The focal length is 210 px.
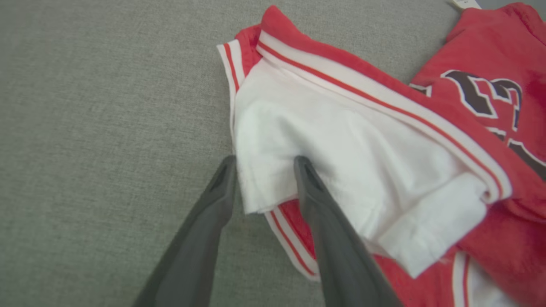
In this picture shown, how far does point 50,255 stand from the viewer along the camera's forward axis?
0.10 metres

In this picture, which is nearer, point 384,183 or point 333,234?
point 333,234

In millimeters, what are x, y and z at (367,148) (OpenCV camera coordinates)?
(49, 0, 108)

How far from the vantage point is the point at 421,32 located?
192mm

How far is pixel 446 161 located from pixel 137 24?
0.738 ft

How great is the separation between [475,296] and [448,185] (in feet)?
0.26

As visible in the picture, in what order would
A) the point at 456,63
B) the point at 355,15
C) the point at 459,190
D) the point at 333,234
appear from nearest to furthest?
the point at 333,234 < the point at 459,190 < the point at 456,63 < the point at 355,15

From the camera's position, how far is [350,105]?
12.1 centimetres

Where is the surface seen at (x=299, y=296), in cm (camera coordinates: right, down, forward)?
(1.4, 7.9, 10.9)

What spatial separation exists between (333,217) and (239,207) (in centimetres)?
6.2

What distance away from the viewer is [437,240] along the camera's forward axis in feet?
0.28

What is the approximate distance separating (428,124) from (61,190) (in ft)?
0.66

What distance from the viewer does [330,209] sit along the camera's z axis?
75 mm

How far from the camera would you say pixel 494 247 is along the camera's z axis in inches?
4.01

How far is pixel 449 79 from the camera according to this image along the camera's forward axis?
12.2 centimetres

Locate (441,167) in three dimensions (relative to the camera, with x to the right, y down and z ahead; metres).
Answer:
(0.080, 0.009, 0.098)

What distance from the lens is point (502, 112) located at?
12.0 cm

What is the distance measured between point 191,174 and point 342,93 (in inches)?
3.99

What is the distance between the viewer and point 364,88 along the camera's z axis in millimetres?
121

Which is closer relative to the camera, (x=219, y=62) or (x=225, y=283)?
(x=225, y=283)

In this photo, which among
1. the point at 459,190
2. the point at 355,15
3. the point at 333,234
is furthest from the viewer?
the point at 355,15
